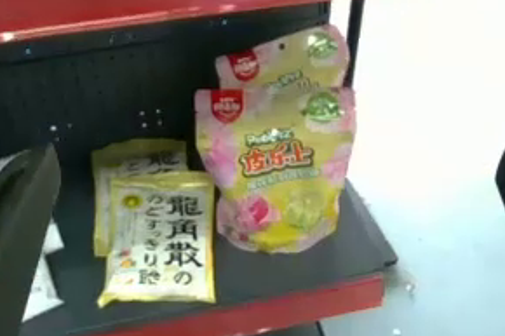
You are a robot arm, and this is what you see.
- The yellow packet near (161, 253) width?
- 11.9 centimetres.
